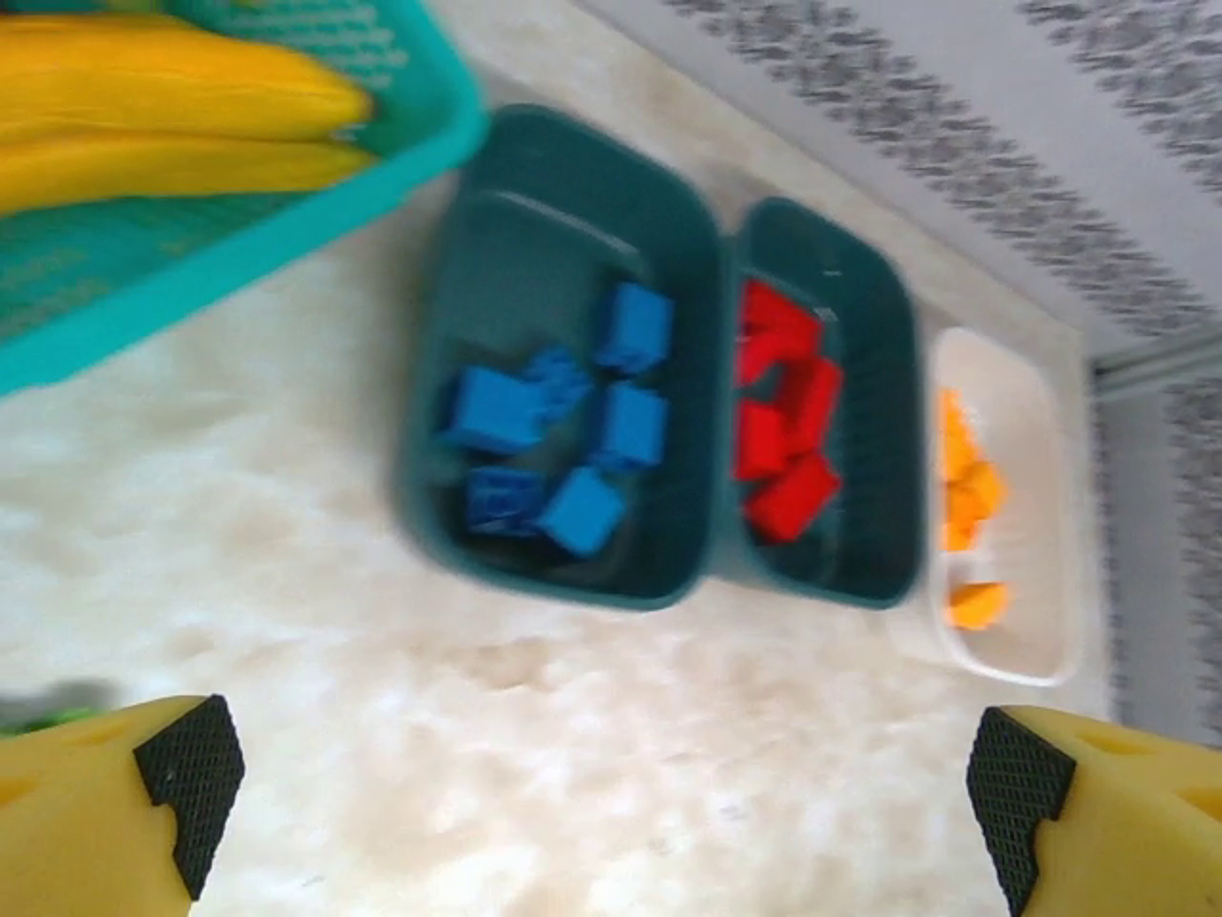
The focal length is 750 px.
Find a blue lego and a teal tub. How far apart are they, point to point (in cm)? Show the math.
Blue lego: pixel (634, 344), depth ≈ 42.0 cm
Teal tub: pixel (96, 276), depth ≈ 31.2 cm
Difference in the image plane ≈ 23.2 cm
Depth difference = 42.0 - 31.2 = 10.8 cm
Straight-line distance = √(difference in the image plane² + depth difference²) = √(23.2² + 10.8²) = 25.6 cm
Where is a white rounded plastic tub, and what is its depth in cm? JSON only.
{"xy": [1020, 553], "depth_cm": 58.3}
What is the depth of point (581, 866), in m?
0.37
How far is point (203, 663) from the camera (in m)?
0.31
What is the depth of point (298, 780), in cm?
31.6
